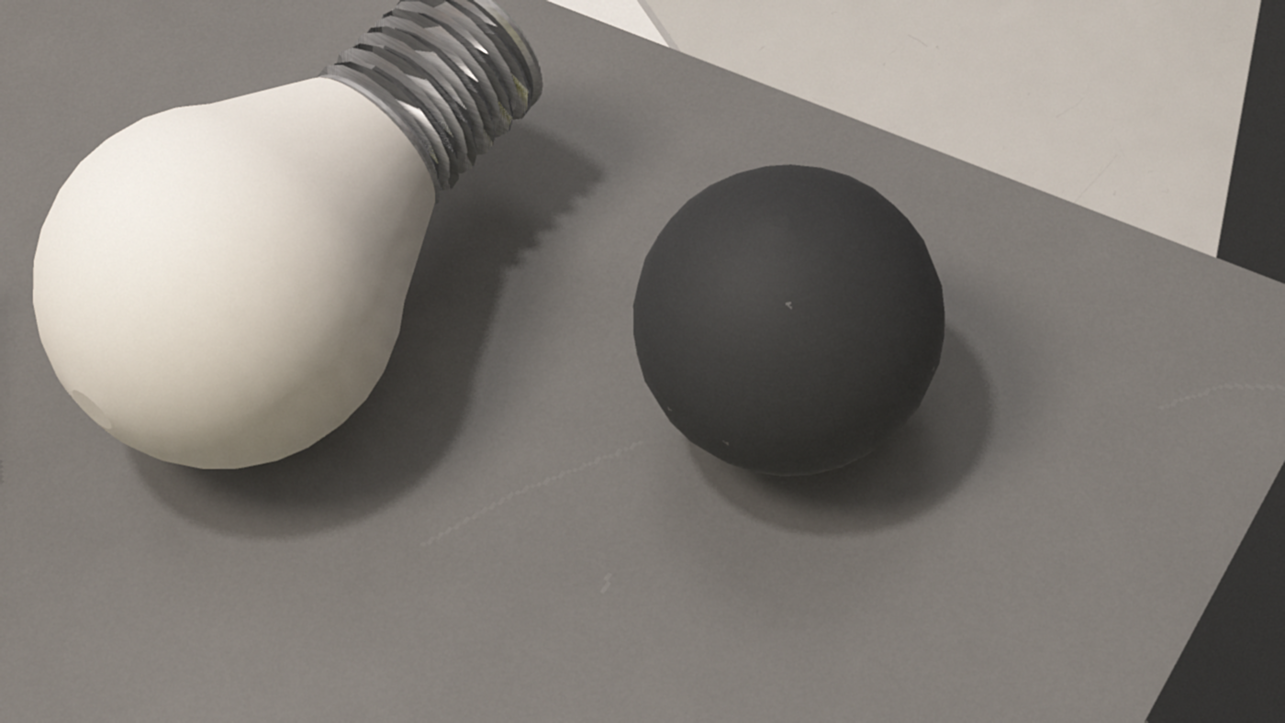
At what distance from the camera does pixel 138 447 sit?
1.014 feet

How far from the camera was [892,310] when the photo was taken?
29.2 cm

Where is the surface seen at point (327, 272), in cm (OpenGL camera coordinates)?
(-4.2, 1.2, -29.8)

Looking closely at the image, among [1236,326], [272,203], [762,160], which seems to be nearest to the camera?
[272,203]

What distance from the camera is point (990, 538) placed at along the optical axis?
311mm

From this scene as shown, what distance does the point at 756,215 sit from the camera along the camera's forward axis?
293 mm

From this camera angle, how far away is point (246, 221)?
29.4 cm

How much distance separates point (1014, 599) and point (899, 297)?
4.6cm

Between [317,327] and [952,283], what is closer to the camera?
[317,327]

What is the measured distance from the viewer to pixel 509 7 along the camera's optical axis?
14.97 inches

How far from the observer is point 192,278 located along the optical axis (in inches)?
11.47

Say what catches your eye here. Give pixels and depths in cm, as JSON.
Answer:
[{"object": "ball", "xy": [788, 319], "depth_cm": 28.8}]

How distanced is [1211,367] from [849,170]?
0.065 meters

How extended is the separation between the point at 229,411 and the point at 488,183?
0.247 ft

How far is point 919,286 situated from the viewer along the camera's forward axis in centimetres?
29.6

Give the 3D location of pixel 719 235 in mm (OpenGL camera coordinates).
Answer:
(10, 17, -294)

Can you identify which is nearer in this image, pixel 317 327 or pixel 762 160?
pixel 317 327
